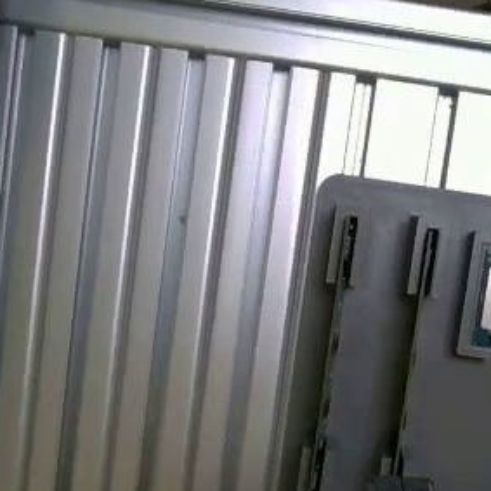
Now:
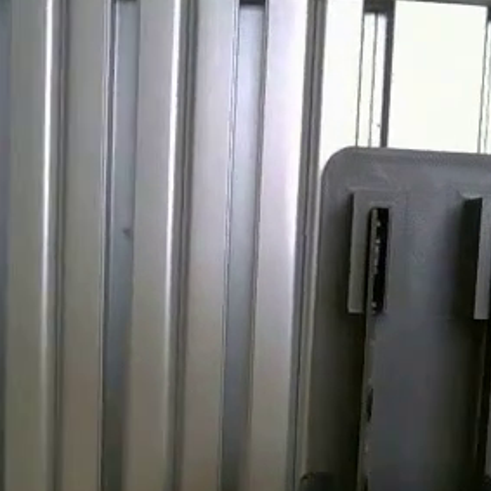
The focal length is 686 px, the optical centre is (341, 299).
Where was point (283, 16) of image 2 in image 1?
[301, 83]
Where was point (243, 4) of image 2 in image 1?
[275, 73]
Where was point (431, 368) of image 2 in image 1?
[379, 327]
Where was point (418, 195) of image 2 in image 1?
[379, 210]
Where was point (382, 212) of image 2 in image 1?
[353, 219]
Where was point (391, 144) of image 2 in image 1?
[366, 175]
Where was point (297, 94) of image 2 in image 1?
[306, 136]
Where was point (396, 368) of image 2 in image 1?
[356, 325]
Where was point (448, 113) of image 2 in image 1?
[406, 157]
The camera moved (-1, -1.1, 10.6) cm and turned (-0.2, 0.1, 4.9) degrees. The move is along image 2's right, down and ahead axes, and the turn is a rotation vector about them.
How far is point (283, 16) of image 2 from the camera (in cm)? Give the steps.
Match in image 1: (301, 83)
Lens distortion: small
Corrected for the turn = (301, 83) rotated by (0.2, -0.1, -4.9) degrees = (281, 85)
Parallax in y = 85 - 16 = 69 px
Pixels from centre = 85 - 299 = -214 px
Depth = (focal length * move down - pixels from centre * move ahead) / parallax = (686 * (-1.1) - (-214) * 10.6) / 69 = (-754.6 - (-2268.4)) / 69 = 1513.8 / 69 = 21.9 cm
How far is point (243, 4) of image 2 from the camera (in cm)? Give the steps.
Match in image 1: (275, 73)
Lens distortion: small
Corrected for the turn = (275, 73) rotated by (0.2, -0.1, -4.9) degrees = (255, 77)
Parallax in y = 77 - 4 = 73 px
Pixels from centre = 77 - 299 = -222 px
Depth = (focal length * move down - pixels from centre * move ahead) / parallax = (686 * (-1.1) - (-222) * 10.6) / 73 = (-754.6 - (-2353.2)) / 73 = 1598.6 / 73 = 21.9 cm
